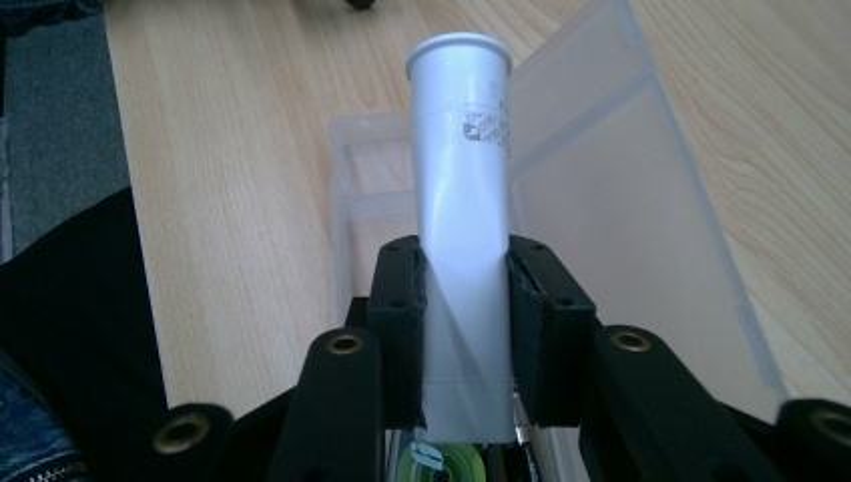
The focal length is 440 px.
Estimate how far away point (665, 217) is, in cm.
19.5
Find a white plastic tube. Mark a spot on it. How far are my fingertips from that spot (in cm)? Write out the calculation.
Where the fingertips would meet: at (459, 266), depth ~ 11.2 cm
White plastic tube: at (462, 191), depth ~ 9.5 cm
Forward = object depth - fingertip depth = 9.5 - 11.2 = -1.7 cm
Right of the fingertips ~ -0.1 cm
Down from the fingertips ~ -1.7 cm
Distance = sqrt(forward**2 + right**2 + down**2) = sqrt((-1.7)**2 + (-0.1)**2 + (-1.7)**2) = 2.4 cm
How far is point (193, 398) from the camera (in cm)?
17.5
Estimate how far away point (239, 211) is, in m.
0.205
